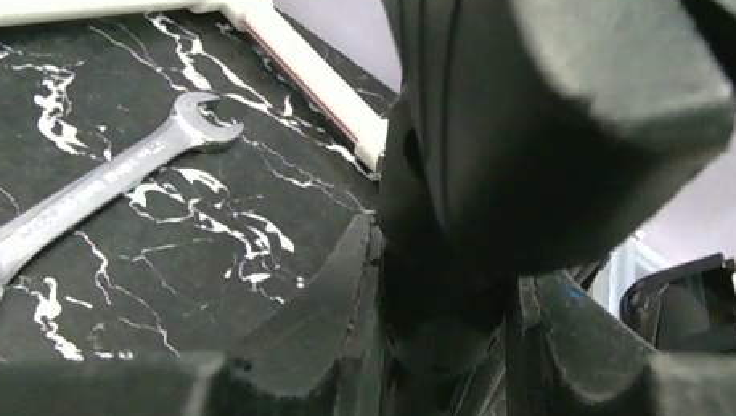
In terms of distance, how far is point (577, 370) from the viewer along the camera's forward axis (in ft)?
0.23

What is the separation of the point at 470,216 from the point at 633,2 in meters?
0.03

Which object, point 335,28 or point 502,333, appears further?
point 335,28

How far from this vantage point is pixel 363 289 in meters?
0.10

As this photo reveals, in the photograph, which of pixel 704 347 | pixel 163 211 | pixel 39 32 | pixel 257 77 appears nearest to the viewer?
pixel 704 347

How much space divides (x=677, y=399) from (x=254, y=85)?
0.48m

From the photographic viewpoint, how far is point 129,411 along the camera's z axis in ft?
0.12

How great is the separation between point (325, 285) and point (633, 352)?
0.154ft

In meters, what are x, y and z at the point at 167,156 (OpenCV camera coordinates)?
(-0.110, -0.030, 0.406)

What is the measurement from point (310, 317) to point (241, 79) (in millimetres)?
421

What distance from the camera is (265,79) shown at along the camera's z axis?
509 millimetres

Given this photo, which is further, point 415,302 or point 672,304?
point 672,304

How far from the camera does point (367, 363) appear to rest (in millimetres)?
90

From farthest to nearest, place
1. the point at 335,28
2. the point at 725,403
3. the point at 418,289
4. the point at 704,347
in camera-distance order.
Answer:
1. the point at 335,28
2. the point at 704,347
3. the point at 418,289
4. the point at 725,403

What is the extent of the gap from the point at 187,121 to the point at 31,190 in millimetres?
99

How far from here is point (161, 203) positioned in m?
0.39

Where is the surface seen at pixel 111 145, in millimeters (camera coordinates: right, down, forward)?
(-138, -35, 398)

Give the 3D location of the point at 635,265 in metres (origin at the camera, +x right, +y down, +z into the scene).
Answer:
(0.236, 0.052, 0.594)

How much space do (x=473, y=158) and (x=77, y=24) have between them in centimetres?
44.2

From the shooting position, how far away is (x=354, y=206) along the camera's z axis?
46.6 cm

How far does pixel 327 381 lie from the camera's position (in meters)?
0.07

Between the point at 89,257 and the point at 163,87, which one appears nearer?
the point at 89,257

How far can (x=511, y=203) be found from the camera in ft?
0.20
